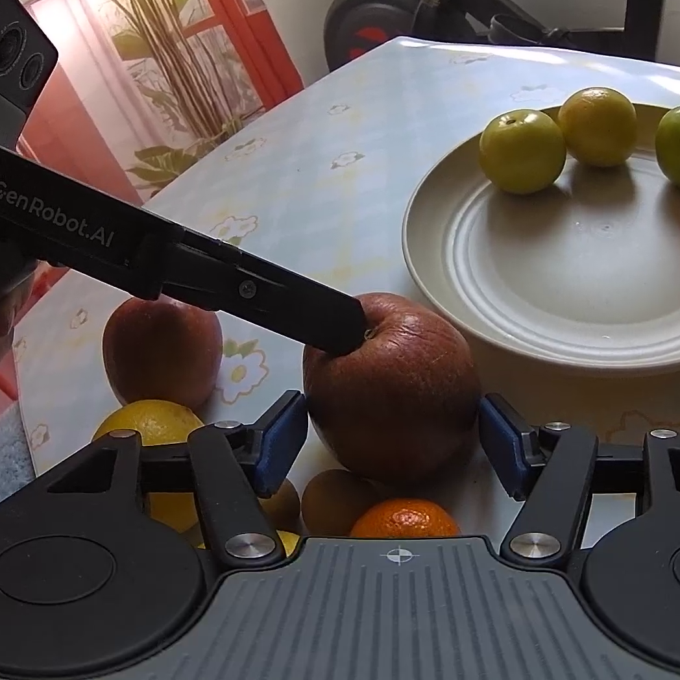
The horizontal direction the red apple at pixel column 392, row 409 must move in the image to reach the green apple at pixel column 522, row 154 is right.
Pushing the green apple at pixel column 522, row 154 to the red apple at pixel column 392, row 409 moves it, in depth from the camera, closer
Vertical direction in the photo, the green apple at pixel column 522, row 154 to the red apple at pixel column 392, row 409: down.
